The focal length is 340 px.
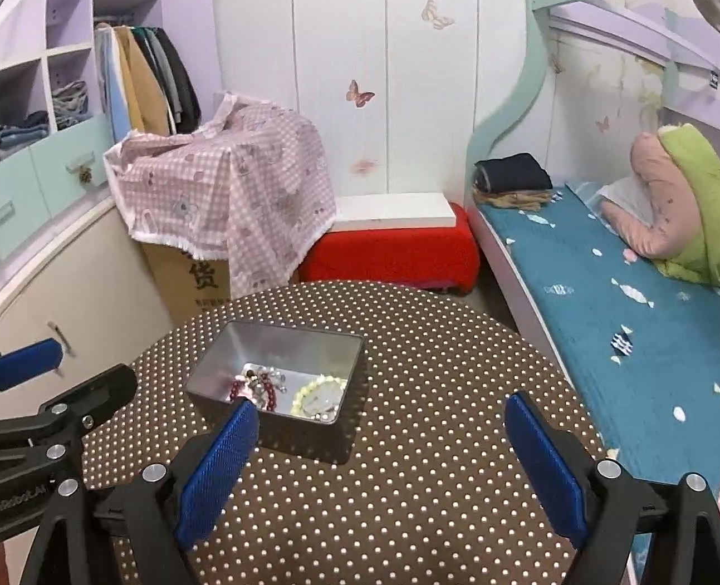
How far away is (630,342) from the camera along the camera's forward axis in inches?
27.76

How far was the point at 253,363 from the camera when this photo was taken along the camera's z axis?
373 mm

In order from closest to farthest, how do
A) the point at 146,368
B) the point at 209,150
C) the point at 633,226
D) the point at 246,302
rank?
the point at 146,368 < the point at 246,302 < the point at 209,150 < the point at 633,226

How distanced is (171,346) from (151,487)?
1.335 feet

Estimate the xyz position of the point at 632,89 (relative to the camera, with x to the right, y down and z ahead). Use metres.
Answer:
(1.406, -1.106, 1.139)

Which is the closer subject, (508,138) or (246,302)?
(246,302)

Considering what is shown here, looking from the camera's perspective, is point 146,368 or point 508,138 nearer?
point 146,368

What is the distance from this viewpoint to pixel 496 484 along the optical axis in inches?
9.49

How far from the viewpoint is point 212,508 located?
0.072 m

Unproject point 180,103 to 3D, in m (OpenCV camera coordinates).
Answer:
(-0.778, -0.819, 1.171)

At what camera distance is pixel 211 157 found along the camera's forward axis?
829 millimetres

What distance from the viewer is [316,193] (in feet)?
4.604

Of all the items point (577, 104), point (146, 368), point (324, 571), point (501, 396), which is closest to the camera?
point (324, 571)

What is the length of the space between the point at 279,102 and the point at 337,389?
149.8 centimetres

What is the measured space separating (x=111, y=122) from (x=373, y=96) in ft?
3.638

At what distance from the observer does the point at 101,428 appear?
30.2cm

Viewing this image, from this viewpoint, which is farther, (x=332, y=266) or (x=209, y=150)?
(x=332, y=266)

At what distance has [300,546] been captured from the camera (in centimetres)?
21.3

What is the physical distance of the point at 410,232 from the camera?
140.6 cm

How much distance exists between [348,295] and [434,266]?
1074 millimetres

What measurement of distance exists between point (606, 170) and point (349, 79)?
4.639ft

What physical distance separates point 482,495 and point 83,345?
3.379 feet

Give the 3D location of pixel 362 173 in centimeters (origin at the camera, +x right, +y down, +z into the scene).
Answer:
(0.7, -58.1, 162.1)
